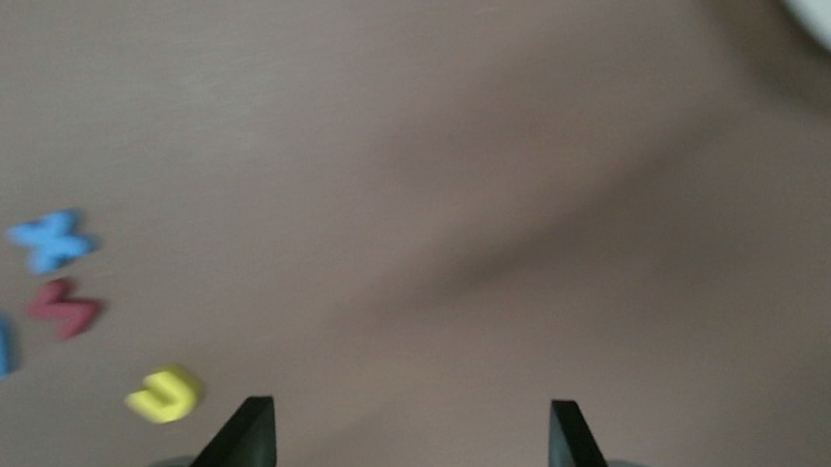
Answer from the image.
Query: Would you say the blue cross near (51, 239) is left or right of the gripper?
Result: left
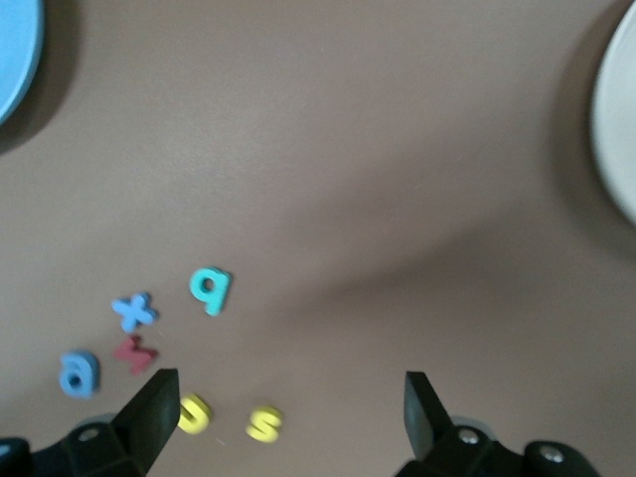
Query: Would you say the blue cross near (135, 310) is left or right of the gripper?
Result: left
